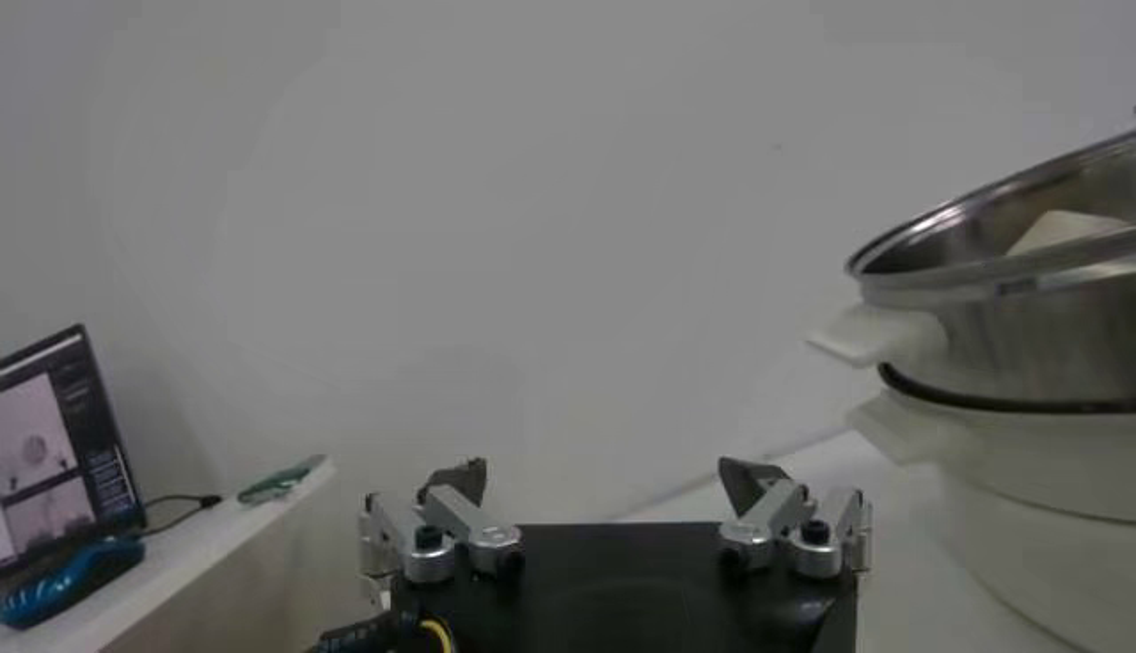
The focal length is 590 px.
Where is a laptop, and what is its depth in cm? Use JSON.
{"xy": [50, 426], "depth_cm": 67.6}
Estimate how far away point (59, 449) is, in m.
0.674
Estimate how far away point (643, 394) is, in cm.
68.4
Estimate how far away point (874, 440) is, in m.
0.338
